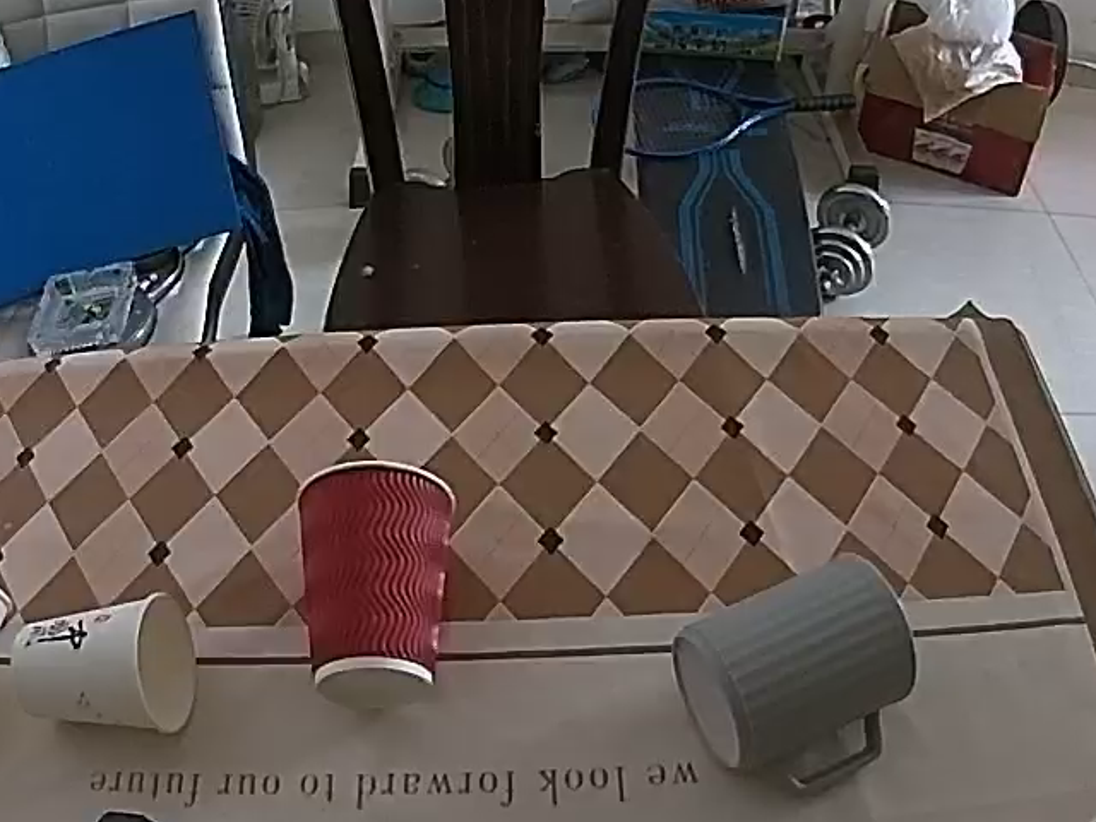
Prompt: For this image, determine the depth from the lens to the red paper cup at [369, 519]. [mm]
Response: 546 mm

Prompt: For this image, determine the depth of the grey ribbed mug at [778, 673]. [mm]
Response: 502 mm

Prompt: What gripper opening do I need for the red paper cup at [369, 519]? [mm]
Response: 75 mm

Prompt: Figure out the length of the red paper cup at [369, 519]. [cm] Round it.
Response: 13 cm

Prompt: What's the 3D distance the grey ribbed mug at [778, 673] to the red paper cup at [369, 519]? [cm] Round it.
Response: 23 cm

